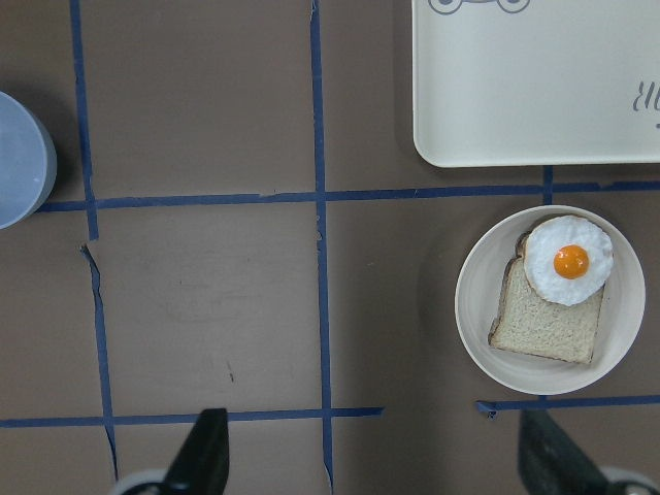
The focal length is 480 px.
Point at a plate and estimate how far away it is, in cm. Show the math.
Position in the image: (526, 373)
Endpoints: (550, 206), (550, 394)
Size in pixels = 394 - 206 = 188 px
Real size ≈ 20.0 cm
Distance = focal length · real size / size in pixels = 480 · 20.0 / 188 = 51.1 cm
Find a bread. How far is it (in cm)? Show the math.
Position in the image: (532, 325)
Endpoints: (501, 300), (597, 325)
Size in pixels = √((597 - 501)² + (325 - 300)²) = 99 px
Real size ≈ 10.8 cm
Distance = focal length · real size / size in pixels = 480 · 10.8 / 99 = 52.4 cm
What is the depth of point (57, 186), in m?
0.504
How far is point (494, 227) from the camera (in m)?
0.487
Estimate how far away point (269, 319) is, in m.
0.522
